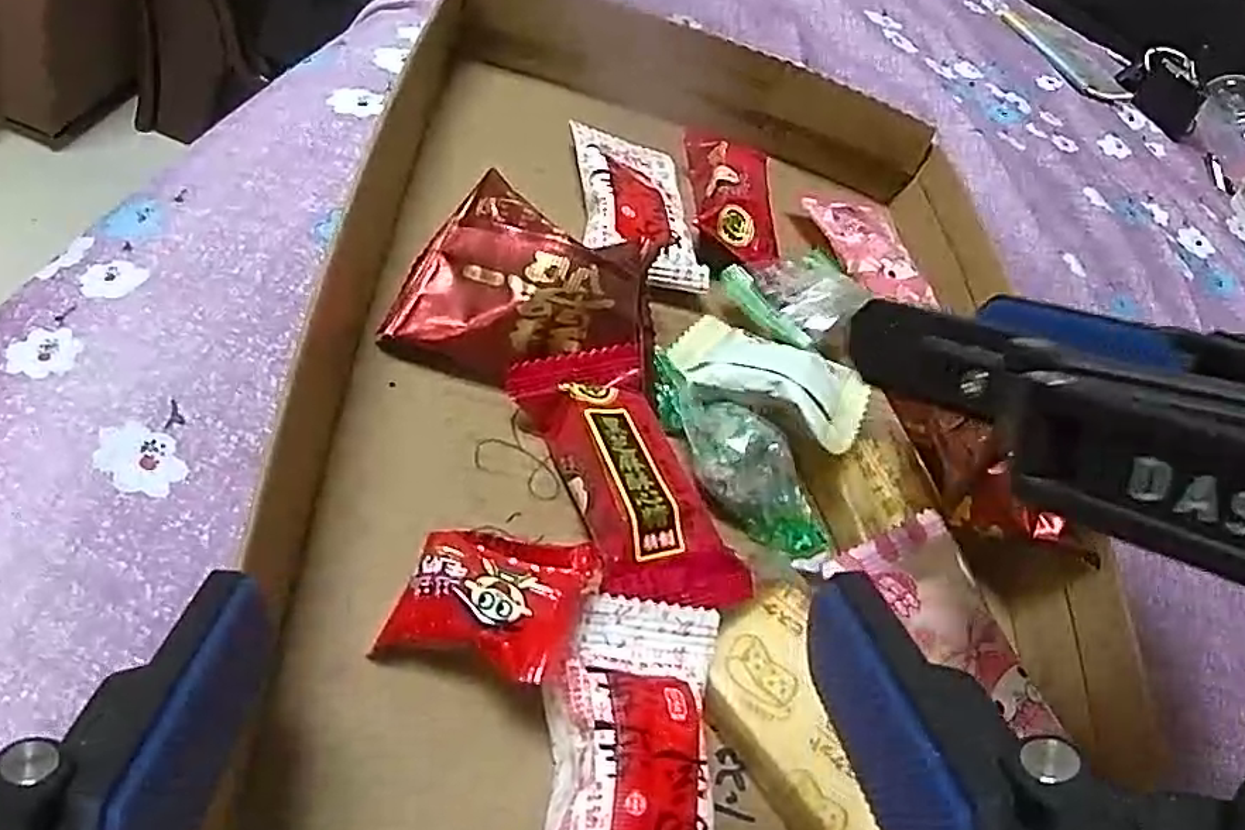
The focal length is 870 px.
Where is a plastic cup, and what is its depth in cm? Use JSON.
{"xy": [1231, 106], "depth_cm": 57.1}
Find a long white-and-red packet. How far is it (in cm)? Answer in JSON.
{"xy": [631, 798], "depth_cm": 13.4}
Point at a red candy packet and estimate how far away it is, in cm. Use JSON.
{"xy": [497, 600], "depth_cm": 15.2}
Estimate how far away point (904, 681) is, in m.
0.087
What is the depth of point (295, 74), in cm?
29.7
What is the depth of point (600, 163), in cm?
26.9
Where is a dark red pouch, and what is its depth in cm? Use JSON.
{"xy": [504, 283], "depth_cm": 20.6}
